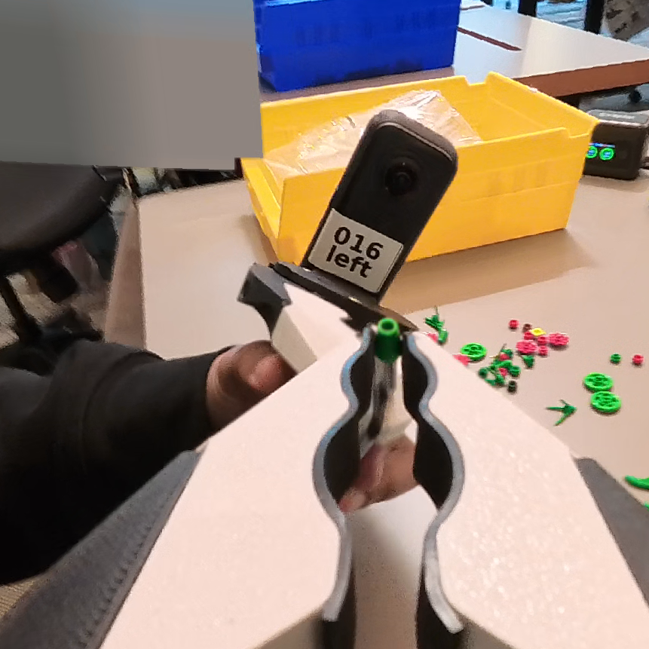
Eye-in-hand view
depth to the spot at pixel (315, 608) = 7 cm.
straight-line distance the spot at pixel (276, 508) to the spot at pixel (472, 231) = 51 cm.
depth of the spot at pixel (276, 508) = 8 cm.
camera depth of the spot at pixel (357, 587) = 29 cm.
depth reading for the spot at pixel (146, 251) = 65 cm.
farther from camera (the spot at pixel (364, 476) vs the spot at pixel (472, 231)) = The spot at pixel (472, 231).
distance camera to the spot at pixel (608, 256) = 54 cm.
